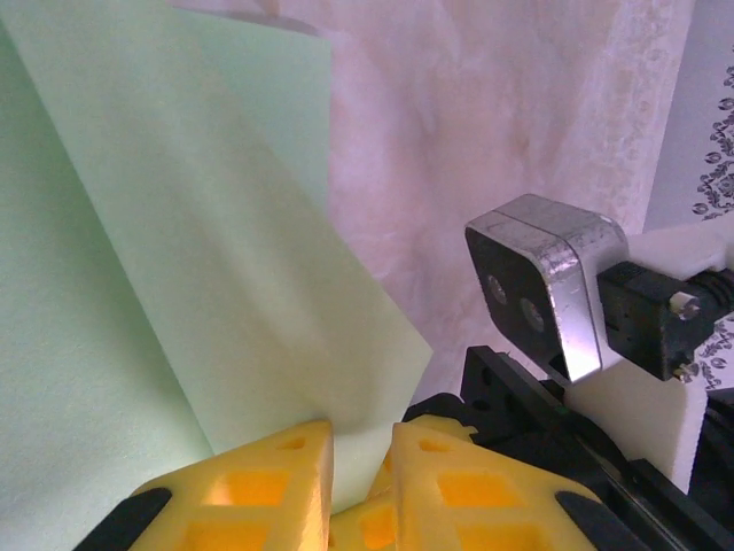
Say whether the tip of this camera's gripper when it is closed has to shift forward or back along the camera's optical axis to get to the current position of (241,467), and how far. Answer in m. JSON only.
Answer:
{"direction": "back", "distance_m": 0.023}

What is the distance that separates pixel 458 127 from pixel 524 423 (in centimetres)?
10.4

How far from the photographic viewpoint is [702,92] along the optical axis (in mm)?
511

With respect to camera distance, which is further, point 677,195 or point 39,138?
point 677,195

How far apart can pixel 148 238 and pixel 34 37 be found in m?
0.034

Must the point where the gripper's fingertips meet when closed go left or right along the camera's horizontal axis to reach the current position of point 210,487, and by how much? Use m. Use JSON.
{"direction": "left", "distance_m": 0.023}

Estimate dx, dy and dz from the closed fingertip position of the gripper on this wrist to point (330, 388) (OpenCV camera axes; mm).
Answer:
(-7, -11, 4)

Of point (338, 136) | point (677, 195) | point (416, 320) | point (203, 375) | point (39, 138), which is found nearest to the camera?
point (39, 138)

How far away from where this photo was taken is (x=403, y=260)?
15.5 centimetres

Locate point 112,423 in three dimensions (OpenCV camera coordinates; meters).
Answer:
(-0.050, 0.029, 0.090)

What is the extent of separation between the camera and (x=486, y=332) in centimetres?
22.5

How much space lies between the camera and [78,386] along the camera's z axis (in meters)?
0.083

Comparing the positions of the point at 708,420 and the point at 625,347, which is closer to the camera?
the point at 625,347

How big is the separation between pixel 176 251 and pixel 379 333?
45mm

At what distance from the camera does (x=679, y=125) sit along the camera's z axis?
0.526 meters

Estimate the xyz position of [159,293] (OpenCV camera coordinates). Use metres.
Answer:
(-0.038, 0.003, 0.086)

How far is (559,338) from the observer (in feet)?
0.348

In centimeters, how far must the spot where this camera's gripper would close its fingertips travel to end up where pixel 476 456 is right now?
2.7

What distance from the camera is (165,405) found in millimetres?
98

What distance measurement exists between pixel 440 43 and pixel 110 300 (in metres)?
0.125

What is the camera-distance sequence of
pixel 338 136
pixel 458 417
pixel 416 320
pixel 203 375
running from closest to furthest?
1. pixel 203 375
2. pixel 338 136
3. pixel 458 417
4. pixel 416 320

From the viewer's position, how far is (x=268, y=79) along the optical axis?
0.329 ft

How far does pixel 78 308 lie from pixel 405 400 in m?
0.071

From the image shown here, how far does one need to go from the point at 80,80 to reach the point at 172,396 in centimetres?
6.4

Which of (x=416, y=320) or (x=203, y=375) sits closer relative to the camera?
(x=203, y=375)

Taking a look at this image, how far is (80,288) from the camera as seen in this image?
8.0 centimetres

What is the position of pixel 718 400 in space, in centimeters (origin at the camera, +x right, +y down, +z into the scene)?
(12.6, 4.2, 15.7)
